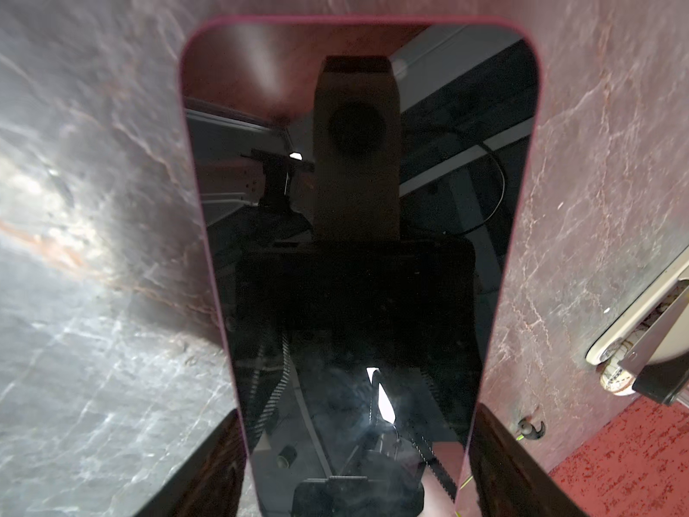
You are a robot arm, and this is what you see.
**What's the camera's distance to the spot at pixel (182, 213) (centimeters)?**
7.6 centimeters

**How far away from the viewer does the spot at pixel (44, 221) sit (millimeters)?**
67 millimeters

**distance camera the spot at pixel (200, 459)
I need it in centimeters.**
7.3 centimeters

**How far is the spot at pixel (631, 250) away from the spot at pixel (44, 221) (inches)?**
12.2 inches

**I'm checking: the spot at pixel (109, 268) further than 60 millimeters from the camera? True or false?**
true

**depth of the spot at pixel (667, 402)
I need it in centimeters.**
23.5 centimeters

